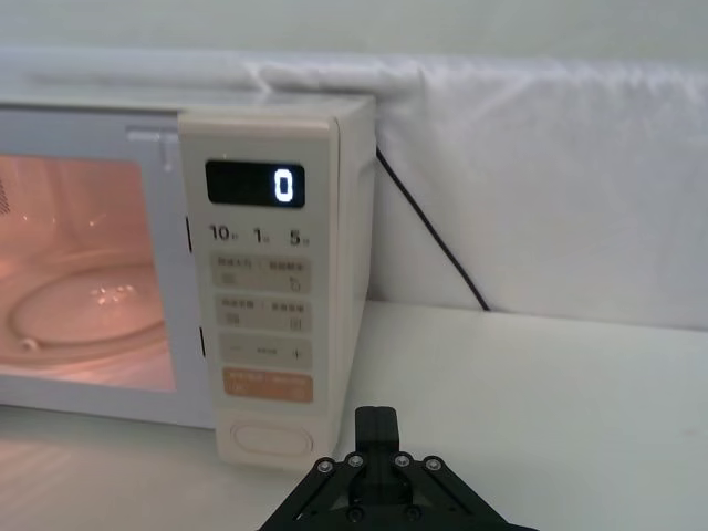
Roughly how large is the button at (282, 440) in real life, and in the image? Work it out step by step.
Physical size ≈ 5.8 cm
Opposite edges: (231, 435), (313, 443)
Size in the image = sqrt((313 - 231)^2 + (443 - 435)^2) = 82 px
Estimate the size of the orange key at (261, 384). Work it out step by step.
Physical size ≈ 5.8 cm
Opposite edges: (224, 381), (312, 389)
Size in the image = sqrt((312 - 224)^2 + (389 - 381)^2) = 88 px
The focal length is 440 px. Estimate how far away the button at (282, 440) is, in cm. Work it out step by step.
Distance = focal length * physical size / size in the image = 440 * 5.8 / 82 = 31.1 cm
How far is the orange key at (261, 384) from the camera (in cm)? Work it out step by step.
Distance = focal length * physical size / size in the image = 440 * 5.8 / 88 = 29.0 cm
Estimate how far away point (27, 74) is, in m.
0.511
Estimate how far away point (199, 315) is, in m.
0.266
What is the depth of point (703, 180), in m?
0.454
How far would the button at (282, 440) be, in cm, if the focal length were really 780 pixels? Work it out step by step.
Distance = focal length * physical size / size in the image = 780 * 5.8 / 82 = 55.2 cm
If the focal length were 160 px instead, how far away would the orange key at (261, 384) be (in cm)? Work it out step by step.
Distance = focal length * physical size / size in the image = 160 * 5.8 / 88 = 10.5 cm
